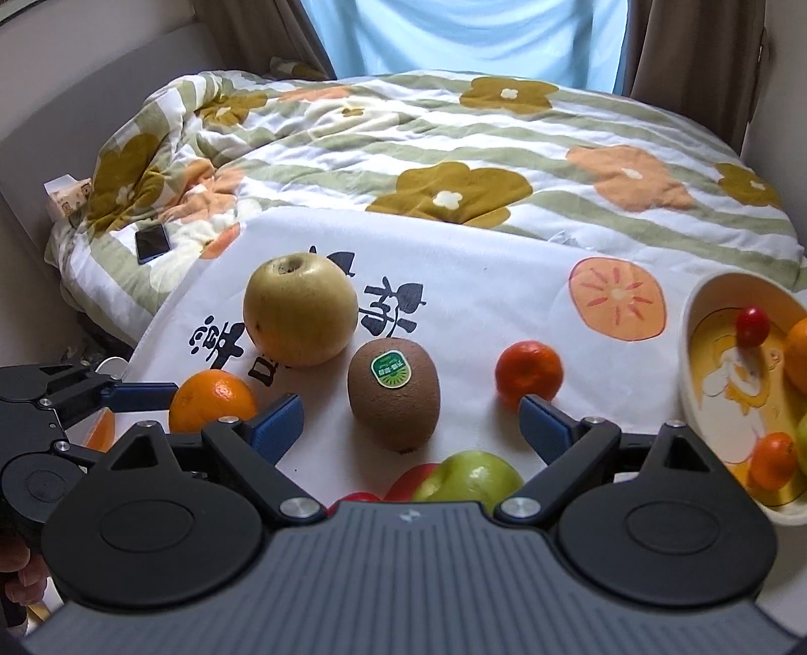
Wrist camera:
Give your best guess for how wide the kiwi is. (in cm) Answer in JSON.
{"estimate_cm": 4.8}

Quick one: depth of the flowered quilt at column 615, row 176 (cm)? Answer in JSON.
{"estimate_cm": 65.2}

For this image, determine the depth of the kiwi. (in cm) Answer in JSON.
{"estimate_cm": 18.6}

